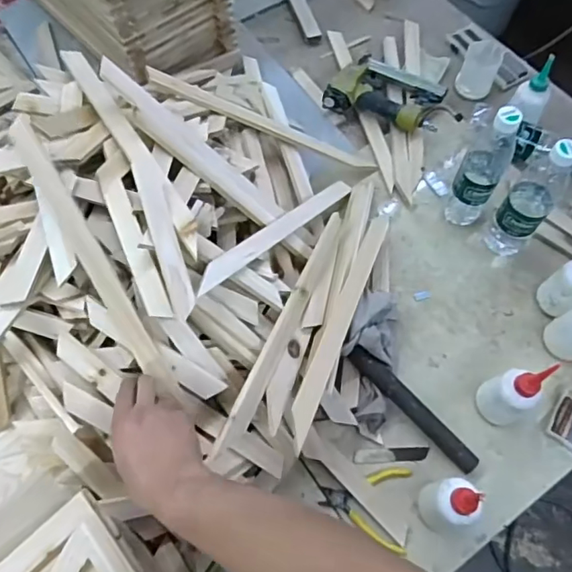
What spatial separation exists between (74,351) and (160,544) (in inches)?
10.49

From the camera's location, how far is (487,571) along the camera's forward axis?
1237 millimetres

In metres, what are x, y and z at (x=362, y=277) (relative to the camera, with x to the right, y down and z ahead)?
(0.109, -0.012, 0.757)

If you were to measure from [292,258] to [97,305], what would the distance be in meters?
0.287

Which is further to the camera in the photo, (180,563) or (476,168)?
(476,168)

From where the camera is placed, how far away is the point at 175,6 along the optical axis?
0.858 m

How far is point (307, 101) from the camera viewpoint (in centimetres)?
99.6

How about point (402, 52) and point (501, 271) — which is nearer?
point (501, 271)

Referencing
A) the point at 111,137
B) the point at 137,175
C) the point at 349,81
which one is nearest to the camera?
the point at 137,175

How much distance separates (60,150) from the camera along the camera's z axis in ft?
2.186

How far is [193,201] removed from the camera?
68.9 centimetres

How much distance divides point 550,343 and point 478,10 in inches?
66.62

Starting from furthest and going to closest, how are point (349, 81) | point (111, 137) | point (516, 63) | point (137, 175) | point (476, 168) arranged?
point (516, 63) → point (349, 81) → point (476, 168) → point (111, 137) → point (137, 175)

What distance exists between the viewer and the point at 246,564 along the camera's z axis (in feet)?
1.408

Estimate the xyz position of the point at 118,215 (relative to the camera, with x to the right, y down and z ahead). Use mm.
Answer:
(-201, -85, 635)

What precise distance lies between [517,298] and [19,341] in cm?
71.6

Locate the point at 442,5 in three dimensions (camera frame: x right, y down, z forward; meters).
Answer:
(0.327, -0.585, 1.108)

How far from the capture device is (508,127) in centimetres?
70.2

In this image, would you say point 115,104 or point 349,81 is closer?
point 115,104

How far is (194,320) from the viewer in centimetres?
64.7

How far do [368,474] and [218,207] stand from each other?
0.421 m

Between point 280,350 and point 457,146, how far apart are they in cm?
53.2

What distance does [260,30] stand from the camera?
3.522 ft
